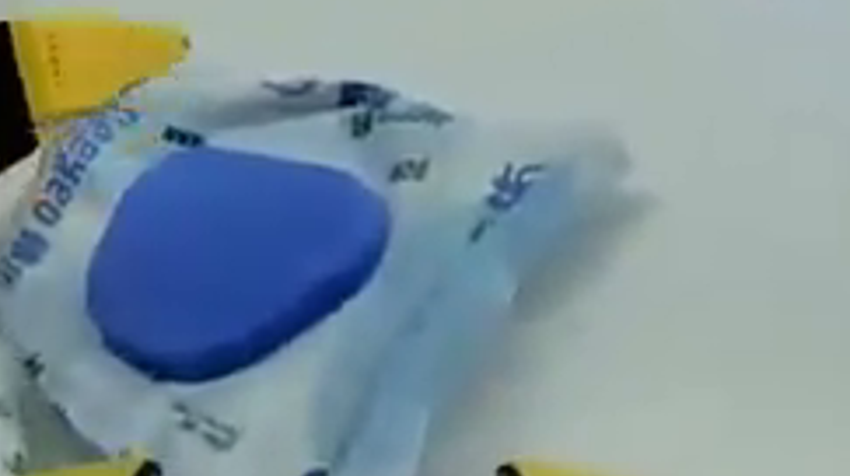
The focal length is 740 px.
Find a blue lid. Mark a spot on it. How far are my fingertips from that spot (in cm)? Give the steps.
Where the fingertips would meet: pixel (380, 445), depth ≈ 12.8 cm
Blue lid: pixel (229, 253), depth ≈ 20.2 cm
Ahead = object depth - fingertip depth = 20.2 - 12.8 = 7.4 cm
Right of the fingertips ≈ -3.6 cm
Down from the fingertips ≈ -2.5 cm
Straight-line distance = sqrt(ahead^2 + right^2 + down^2) = sqrt(7.4^2 + (-3.6)^2 + (-2.5)^2) = 8.6 cm
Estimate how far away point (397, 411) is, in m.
0.133
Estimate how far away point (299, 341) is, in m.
0.174
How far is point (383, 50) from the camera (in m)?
0.257
